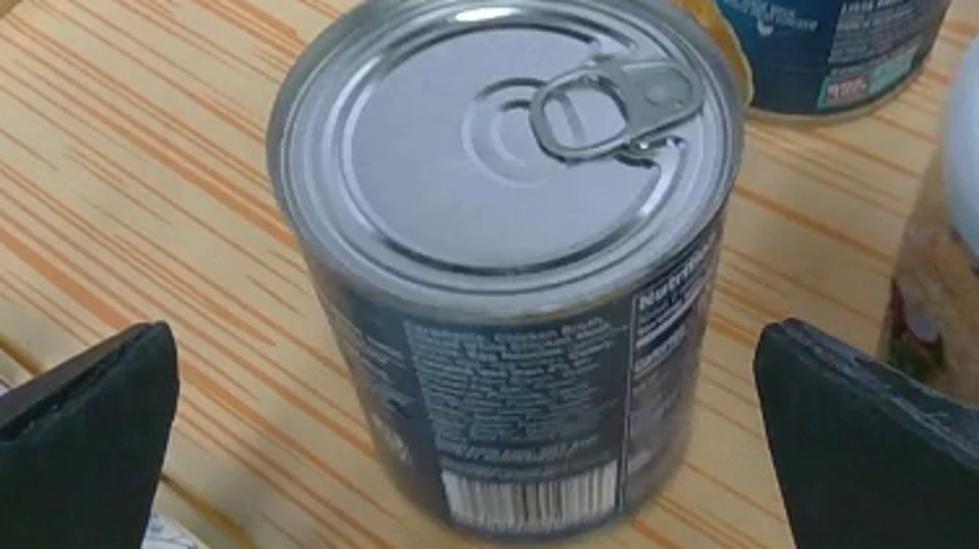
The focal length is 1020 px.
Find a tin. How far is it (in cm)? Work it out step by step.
Location: (506, 141)
Endpoints: (332, 323), (738, 161)
Apparent size = sqrt((738 - 332)^2 + (323 - 161)^2) = 437 px
Real size: about 7.7 cm
Depth = focal length * real size / apparent size = 1020 * 7.7 / 437 = 18.0 cm
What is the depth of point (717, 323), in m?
0.270
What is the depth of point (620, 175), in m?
0.176
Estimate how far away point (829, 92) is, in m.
0.290
